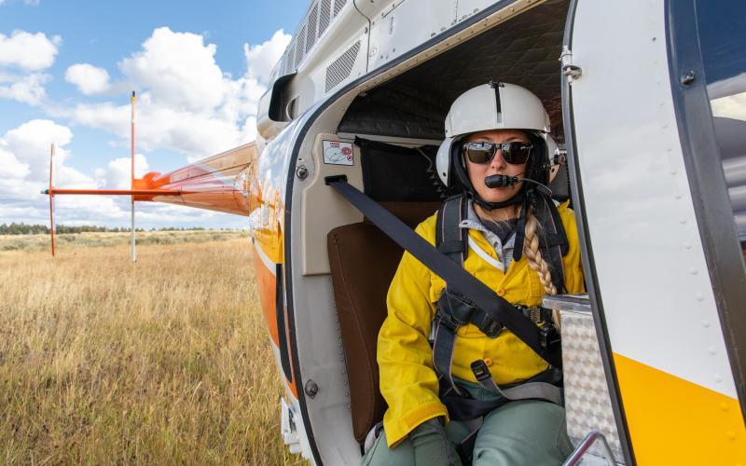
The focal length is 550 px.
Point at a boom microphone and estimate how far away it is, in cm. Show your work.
Position in the image: (513, 182)
Edge pixels: (484, 179), (551, 190)
Size in the image = √((551 − 484)² + (190 − 179)²) = 68 px
Real size ≈ 13.2 cm
Distance = focal length × real size ÷ size in the image = 550 × 13.2 ÷ 68 = 106.8 cm
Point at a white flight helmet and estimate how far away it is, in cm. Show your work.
Position in the image: (490, 117)
Edge pixels: (438, 148), (539, 100)
Size in the image = √((539 − 438)² + (148 − 100)²) = 112 px
Real size ≈ 23.8 cm
Distance = focal length × real size ÷ size in the image = 550 × 23.8 ÷ 112 = 116.9 cm
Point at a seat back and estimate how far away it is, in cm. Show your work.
Position in the image: (366, 301)
Edge pixels: (358, 441), (382, 204)
Size in the image = √((382 − 358)² + (441 − 204)²) = 238 px
Real size ≈ 61.9 cm
Distance = focal length × real size ÷ size in the image = 550 × 61.9 ÷ 238 = 143.0 cm
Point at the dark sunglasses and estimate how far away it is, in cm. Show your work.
Position in the image: (491, 149)
Edge pixels: (463, 151), (531, 152)
Size in the image = √((531 − 463)² + (152 − 151)²) = 68 px
Real size ≈ 14.1 cm
Distance = focal length × real size ÷ size in the image = 550 × 14.1 ÷ 68 = 114.0 cm
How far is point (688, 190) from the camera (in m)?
0.682
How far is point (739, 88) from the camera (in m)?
0.672
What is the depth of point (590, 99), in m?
0.777
